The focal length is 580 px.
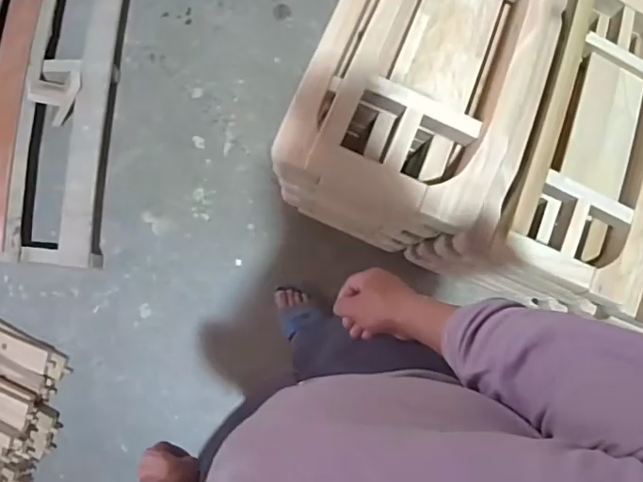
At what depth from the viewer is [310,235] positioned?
1373mm

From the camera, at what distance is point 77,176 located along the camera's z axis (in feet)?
4.002

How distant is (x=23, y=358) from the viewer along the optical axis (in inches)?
47.90

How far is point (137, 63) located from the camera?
4.475 feet

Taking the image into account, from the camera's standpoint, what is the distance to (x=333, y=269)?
1368 millimetres

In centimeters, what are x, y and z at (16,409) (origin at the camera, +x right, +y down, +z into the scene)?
(-67.6, 39.8, 113.6)

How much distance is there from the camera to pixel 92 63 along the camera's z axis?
4.090 feet

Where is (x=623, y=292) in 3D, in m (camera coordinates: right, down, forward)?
(0.454, 0.090, 0.790)

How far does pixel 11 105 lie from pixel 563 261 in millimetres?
1221

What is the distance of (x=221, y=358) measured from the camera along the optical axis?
1.299 metres

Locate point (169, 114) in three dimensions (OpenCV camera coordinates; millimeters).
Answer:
(-369, -302, 1346)

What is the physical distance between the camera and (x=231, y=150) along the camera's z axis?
1.370m

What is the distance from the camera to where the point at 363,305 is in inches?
23.86
